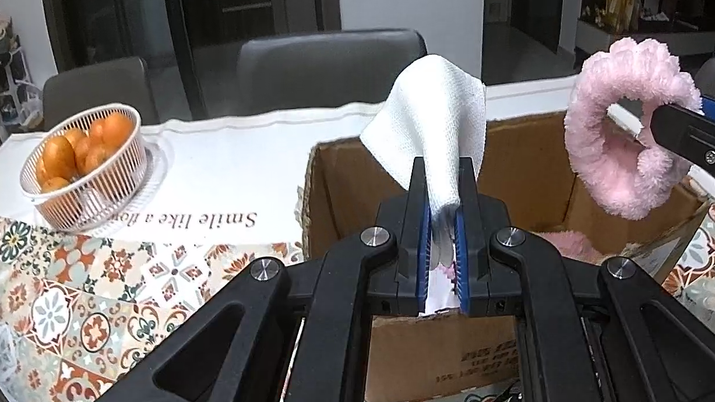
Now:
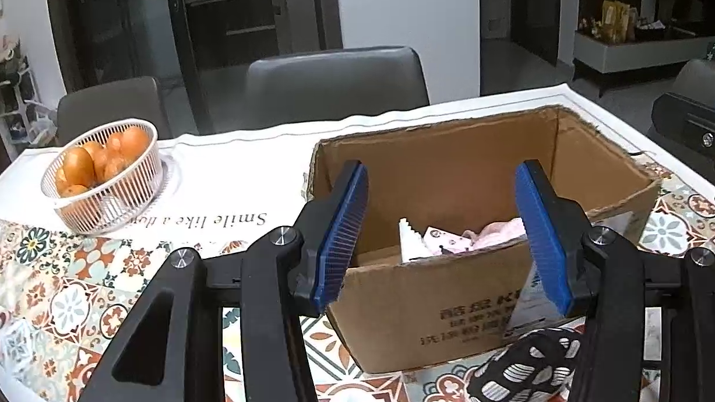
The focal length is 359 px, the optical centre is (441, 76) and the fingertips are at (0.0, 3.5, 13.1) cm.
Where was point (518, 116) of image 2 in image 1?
[544, 119]
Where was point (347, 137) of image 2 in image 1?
[348, 141]
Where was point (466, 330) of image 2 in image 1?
[487, 366]
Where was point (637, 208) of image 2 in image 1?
[684, 235]
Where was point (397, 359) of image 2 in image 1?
[404, 391]
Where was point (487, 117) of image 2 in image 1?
[511, 120]
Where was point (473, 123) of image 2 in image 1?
[496, 126]
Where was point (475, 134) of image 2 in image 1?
[497, 138]
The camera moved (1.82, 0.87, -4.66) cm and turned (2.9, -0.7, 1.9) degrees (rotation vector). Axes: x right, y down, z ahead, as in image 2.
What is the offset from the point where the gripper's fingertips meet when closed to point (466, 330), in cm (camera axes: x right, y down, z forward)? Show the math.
In image 1: (487, 366)
Lens distortion: too large to triangulate
Depth by eye ≈ 20.4 cm
Right of the camera ≈ 1.7 cm
Down from the camera ≈ 17.7 cm
Offset = (right, down, depth) - fingertips = (1.7, 17.7, 20.4) - (0.0, 3.5, 13.1) = (1.7, 14.2, 7.3) cm
Would the fingertips close on that exact spot? no
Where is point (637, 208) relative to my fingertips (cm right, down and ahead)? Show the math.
In image 1: (684, 235)
Lens distortion: too large to triangulate
Depth by eye ≈ 20.3 cm
Right of the camera ≈ 13.1 cm
Down from the camera ≈ 8.8 cm
Offset = (right, down, depth) - fingertips = (13.1, 8.8, 20.3) - (0.0, 3.5, 13.1) = (13.1, 5.3, 7.2) cm
Would the fingertips close on that exact spot? no
